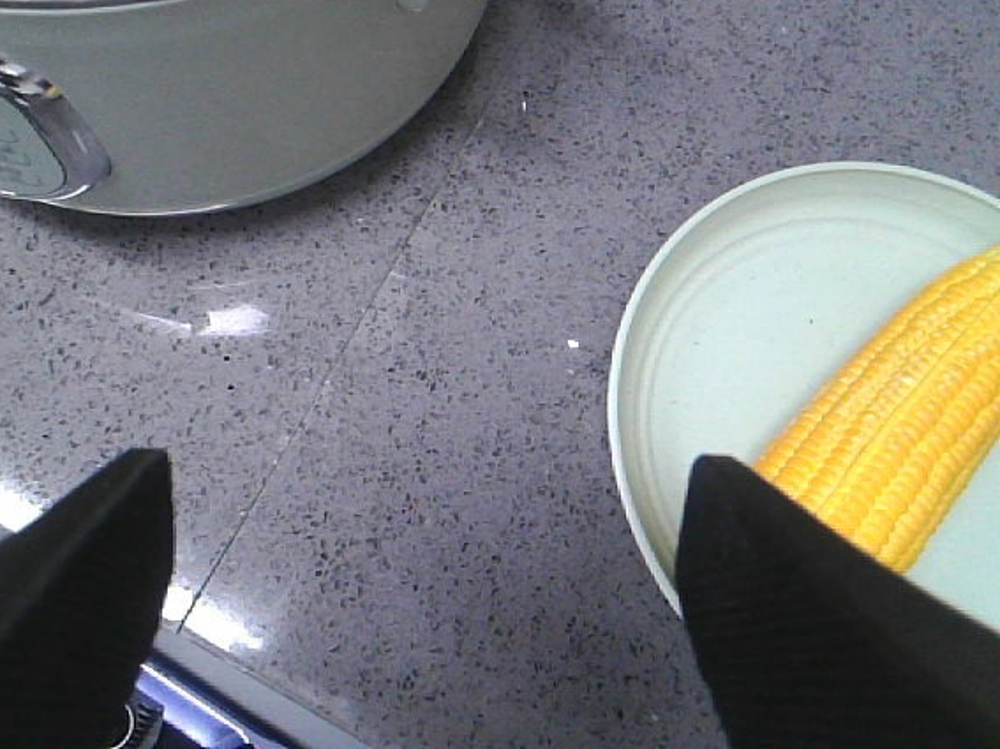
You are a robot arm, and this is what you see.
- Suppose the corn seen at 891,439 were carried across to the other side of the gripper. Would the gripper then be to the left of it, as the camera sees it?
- No.
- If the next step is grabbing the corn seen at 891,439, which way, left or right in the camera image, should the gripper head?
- Right.
